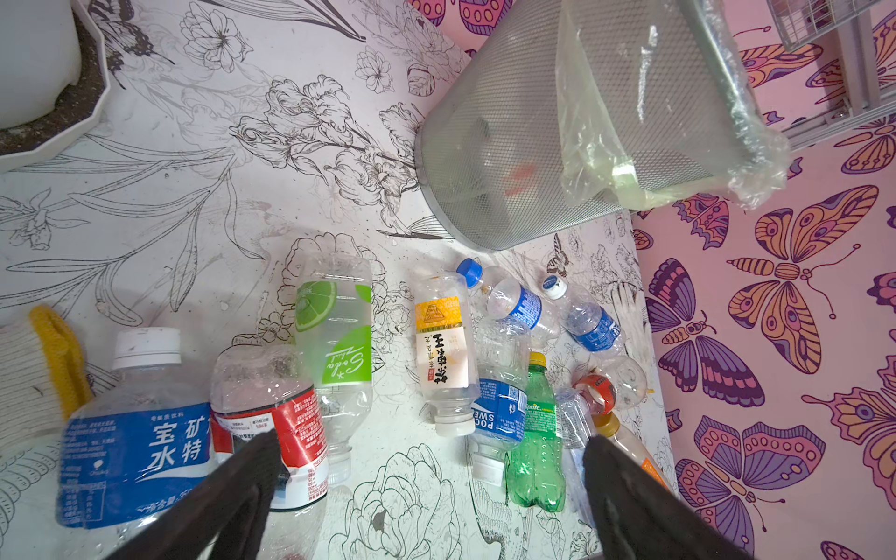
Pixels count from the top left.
Prompt: Right or left: which way to slide the gripper toward the lime bottle @ (536, 483)?
Response: Right

Prompt: In the direction the gripper is pointing, how far off is the lime bottle @ (536, 483)?
Response: 14.4 cm

Prompt: What is the vertical displacement of the lime bottle @ (536, 483) from the gripper axis in the end effector's frame?
Response: Down: 25.2 cm

